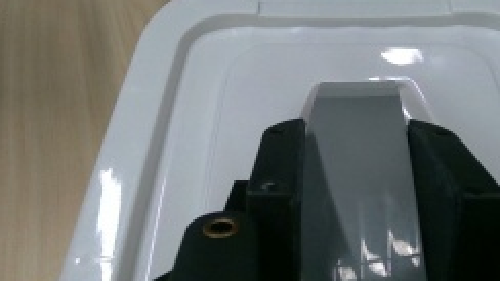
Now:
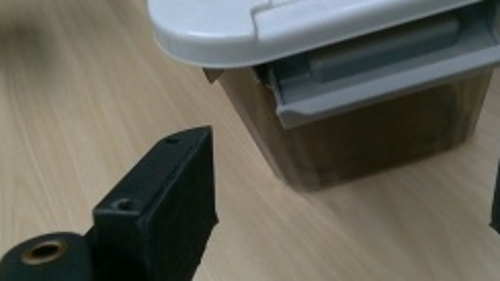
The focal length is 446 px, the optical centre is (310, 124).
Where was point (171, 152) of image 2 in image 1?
on the gripper
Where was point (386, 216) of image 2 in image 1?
out of view
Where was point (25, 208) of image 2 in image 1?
out of view
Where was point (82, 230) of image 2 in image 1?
out of view
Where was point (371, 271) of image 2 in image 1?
out of view
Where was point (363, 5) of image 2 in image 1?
out of view
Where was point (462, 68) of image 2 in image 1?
out of view
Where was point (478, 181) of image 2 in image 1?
out of view
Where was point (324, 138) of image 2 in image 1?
out of view
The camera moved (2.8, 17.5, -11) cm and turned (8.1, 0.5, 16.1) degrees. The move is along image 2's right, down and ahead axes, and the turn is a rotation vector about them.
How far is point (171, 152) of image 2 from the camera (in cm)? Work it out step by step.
Match in image 1: it moves with the camera, so can't triangulate
Depth: about 8.6 cm
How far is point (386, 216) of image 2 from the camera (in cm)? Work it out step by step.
Match in image 1: out of view, so can't triangulate
Depth: about 24.2 cm
